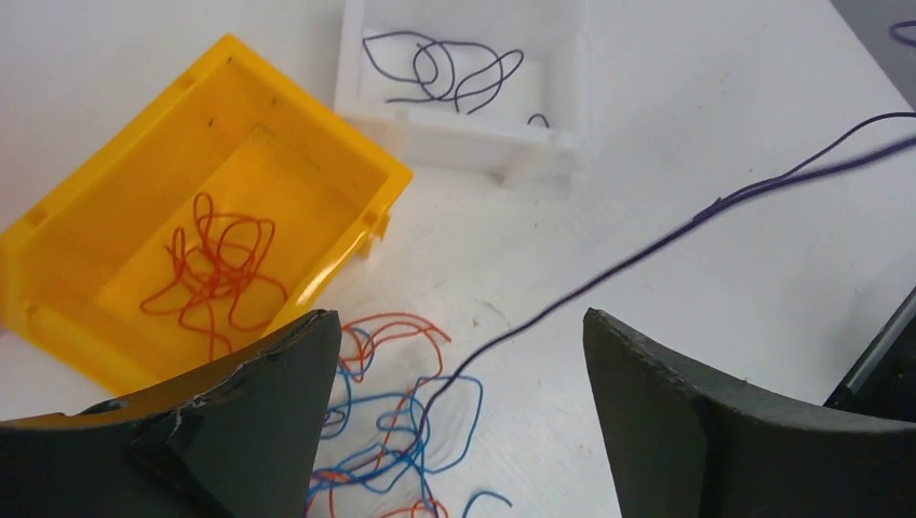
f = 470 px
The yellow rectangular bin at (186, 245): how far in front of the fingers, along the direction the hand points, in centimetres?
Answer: 10.2 cm
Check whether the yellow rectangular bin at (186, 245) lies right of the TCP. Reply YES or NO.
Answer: NO
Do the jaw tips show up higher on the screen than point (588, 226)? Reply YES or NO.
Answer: NO
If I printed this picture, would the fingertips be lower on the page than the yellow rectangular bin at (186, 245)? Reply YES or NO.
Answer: YES
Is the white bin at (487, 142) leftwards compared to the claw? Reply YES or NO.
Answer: NO
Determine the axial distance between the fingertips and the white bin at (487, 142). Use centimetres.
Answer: 15.7 cm
